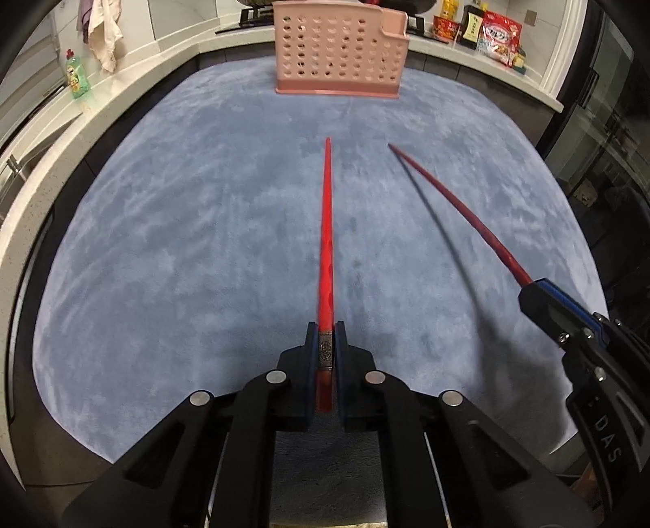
Q1. Report the depth value at the pink perforated utensil basket at (339, 48). A rough figure will do.
A1. 24 cm

Q2. Report the depth value at the bright red chopstick at (326, 227). A rough figure will do.
A2. 18 cm

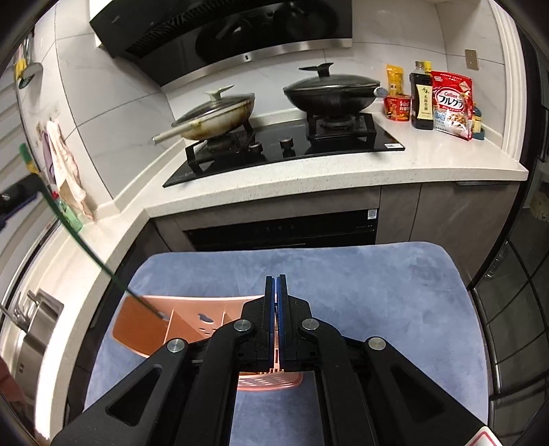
Q3. Report the depth value at pixel (343, 112). A rough figure will do.
A3. 54 cm

Q4. Report the depth value at the holder at (191, 319). A rough figure will do.
A4. 21 cm

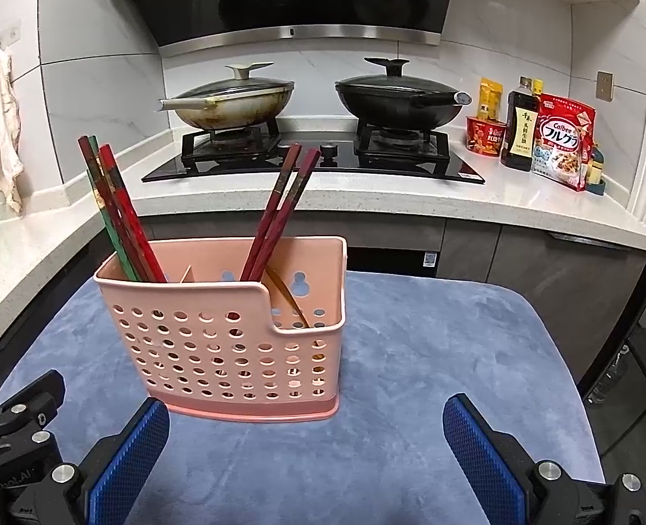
Q5. Report the depth value at the lidded pan at (233, 100). A rough figure will do.
A5. 68 cm

Q6. Report the depth value at the brownish utensil at (285, 295). A rough figure will do.
A6. 28 cm

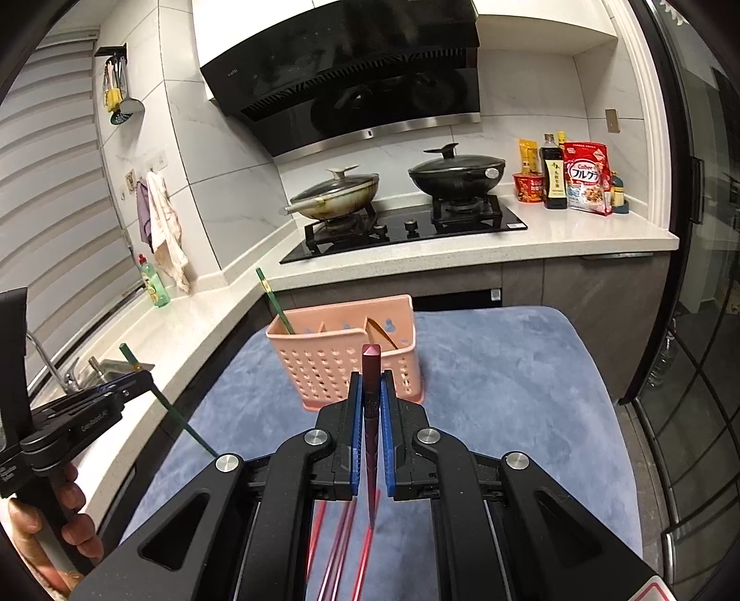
Q7. Report the depth value at pixel (194, 323). A rough figure will do.
A7. 67 cm

Q8. Report the depth value at pixel (538, 122). A rough figure will do.
A8. 85 cm

